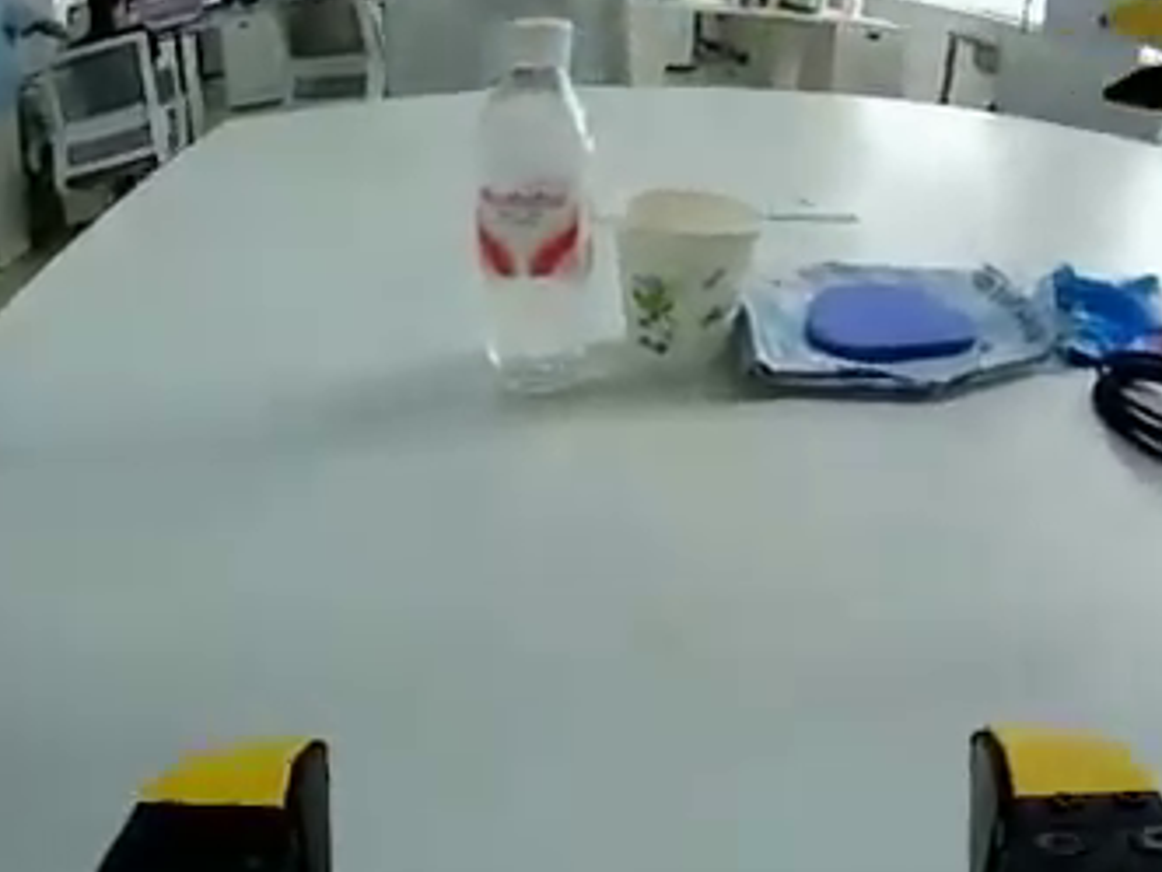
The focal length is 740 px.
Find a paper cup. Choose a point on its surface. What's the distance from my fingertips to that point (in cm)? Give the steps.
Where the fingertips would meet: at (633, 703), depth ≈ 12.4 cm
Paper cup: at (684, 243), depth ≈ 33.4 cm
Forward = object depth − fingertip depth = 33.4 − 12.4 = 21.0 cm
Right of the fingertips ≈ 1.9 cm
Down from the fingertips ≈ -13.2 cm
Total distance = √(forward² + right² + down²) = √(21.0² + 1.9² + (-13.2)²) = 24.9 cm
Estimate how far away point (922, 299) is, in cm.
44.0
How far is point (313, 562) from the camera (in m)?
0.264
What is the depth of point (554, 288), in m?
0.334
